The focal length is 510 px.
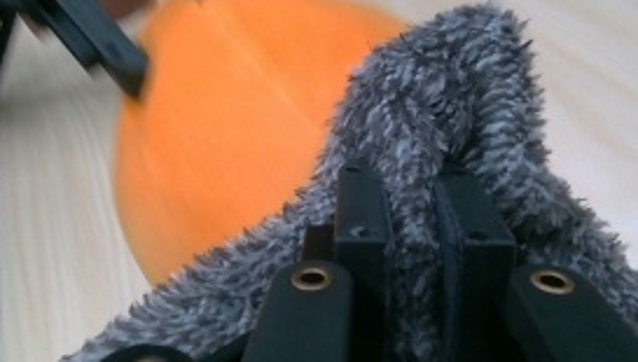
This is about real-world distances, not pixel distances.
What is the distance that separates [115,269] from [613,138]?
8.70 inches

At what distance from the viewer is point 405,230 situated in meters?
0.08

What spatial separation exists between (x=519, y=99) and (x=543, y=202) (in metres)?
0.02

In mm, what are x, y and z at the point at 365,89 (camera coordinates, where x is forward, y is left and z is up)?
(96, -9, 17)

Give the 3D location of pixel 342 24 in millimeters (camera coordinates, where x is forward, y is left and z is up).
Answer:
(127, -6, 40)

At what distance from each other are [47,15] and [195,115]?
0.184ft

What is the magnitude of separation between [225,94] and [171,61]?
2.0 centimetres

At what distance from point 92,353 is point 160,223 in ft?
0.19

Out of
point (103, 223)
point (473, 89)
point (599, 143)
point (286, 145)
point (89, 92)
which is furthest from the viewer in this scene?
point (89, 92)

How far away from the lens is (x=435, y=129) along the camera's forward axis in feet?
0.29

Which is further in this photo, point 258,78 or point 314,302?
point 258,78

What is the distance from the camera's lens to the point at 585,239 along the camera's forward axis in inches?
3.44

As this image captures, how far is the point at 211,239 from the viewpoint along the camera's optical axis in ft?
0.44

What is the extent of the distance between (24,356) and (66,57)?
0.24 meters

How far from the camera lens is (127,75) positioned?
14.3 cm

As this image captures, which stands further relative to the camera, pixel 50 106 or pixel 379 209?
pixel 50 106

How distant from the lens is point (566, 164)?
0.20 metres

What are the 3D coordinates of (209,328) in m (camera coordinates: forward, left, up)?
(0.083, 0.017, -0.023)

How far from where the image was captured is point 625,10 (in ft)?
0.84

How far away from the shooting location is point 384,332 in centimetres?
7.6

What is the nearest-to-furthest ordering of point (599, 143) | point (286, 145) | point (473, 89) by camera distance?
1. point (473, 89)
2. point (286, 145)
3. point (599, 143)

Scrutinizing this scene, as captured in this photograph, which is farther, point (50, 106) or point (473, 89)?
point (50, 106)

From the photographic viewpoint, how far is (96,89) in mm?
334
